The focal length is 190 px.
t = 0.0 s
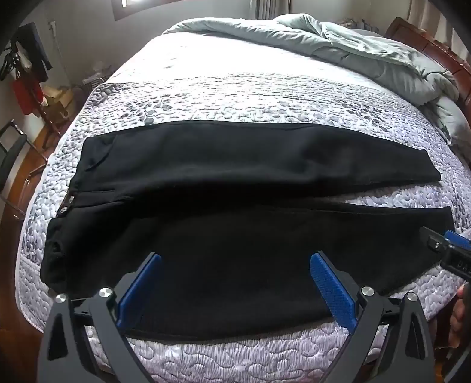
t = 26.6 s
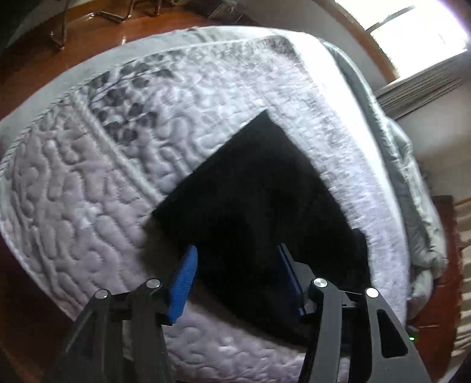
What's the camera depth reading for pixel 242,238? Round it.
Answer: Approximately 0.15m.
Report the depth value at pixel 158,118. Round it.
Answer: Approximately 0.15m.
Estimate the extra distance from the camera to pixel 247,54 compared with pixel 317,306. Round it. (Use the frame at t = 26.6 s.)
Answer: Approximately 0.24m.
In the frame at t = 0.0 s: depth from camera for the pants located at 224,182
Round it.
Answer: Approximately 0.25m.
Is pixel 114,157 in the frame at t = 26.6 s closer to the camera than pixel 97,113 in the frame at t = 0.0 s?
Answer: Yes.
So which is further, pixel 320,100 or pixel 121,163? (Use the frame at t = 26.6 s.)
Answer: Pixel 320,100.
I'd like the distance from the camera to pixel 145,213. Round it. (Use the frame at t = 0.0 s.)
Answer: Approximately 0.23m.
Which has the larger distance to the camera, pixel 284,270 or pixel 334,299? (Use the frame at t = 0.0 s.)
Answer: Pixel 284,270.
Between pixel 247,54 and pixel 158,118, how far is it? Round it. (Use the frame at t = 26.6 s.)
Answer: Approximately 0.28m.
